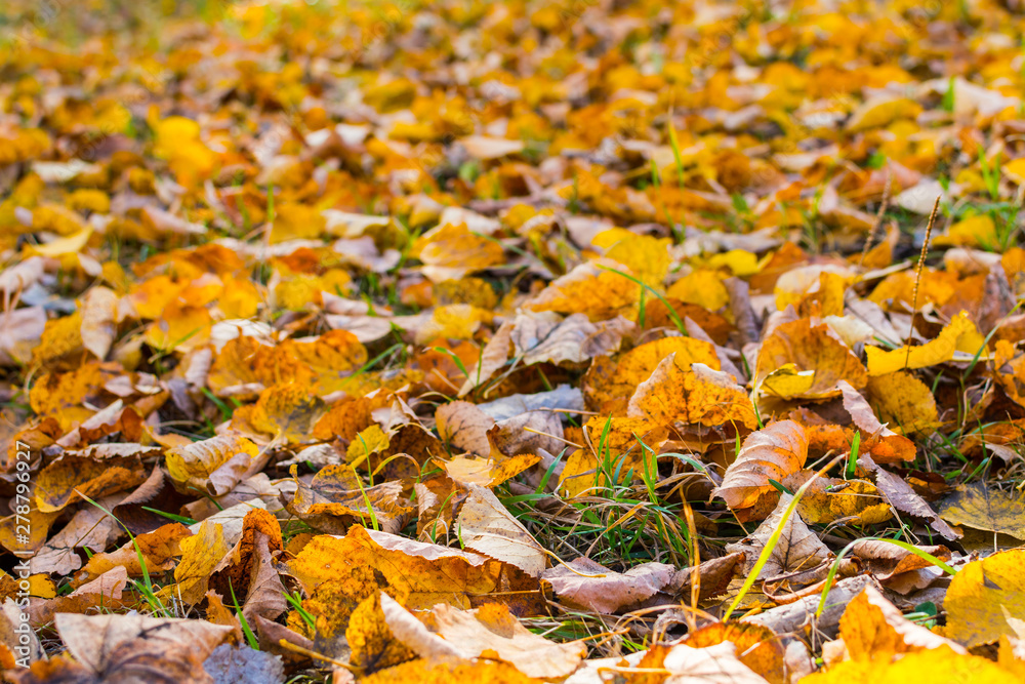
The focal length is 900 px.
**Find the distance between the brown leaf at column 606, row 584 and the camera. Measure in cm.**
40.4 centimeters

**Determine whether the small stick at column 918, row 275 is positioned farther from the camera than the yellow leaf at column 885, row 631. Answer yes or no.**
Yes

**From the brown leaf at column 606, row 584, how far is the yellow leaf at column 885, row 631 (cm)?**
11.8 centimeters

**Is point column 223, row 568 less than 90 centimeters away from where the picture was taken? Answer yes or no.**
Yes

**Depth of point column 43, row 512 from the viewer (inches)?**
19.1 inches

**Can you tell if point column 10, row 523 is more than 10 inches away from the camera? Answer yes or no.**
Yes

